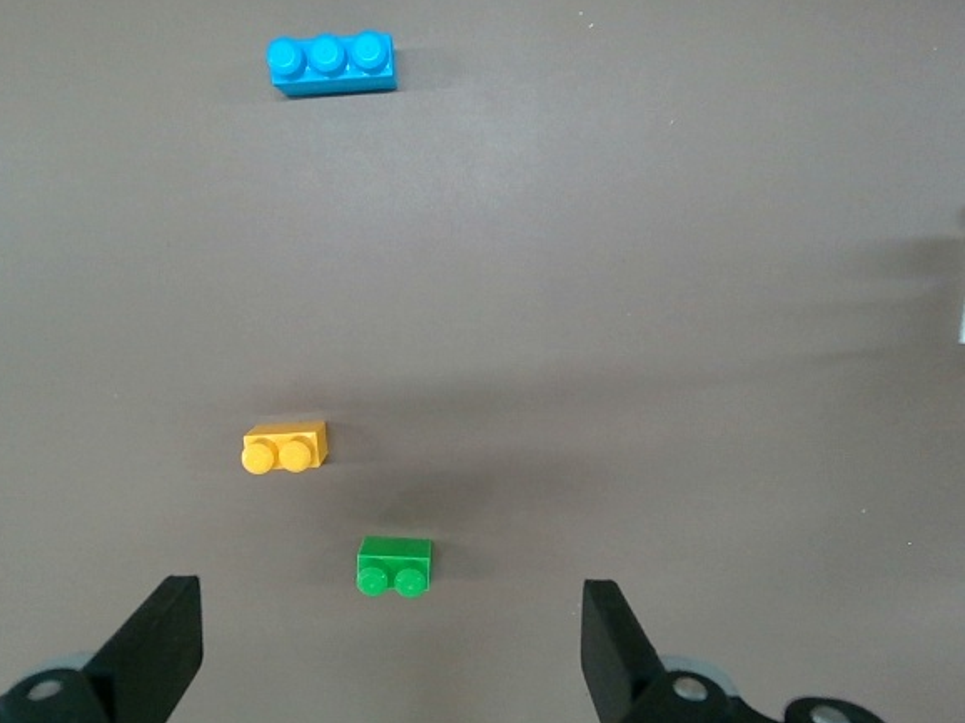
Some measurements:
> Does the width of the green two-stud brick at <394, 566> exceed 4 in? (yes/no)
No.
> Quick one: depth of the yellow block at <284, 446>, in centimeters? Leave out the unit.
52.7
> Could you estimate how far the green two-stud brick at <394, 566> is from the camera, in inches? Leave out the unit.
21.7
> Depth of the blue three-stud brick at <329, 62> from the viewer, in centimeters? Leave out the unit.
48.3
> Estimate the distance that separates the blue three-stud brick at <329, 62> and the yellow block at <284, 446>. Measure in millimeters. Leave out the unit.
300
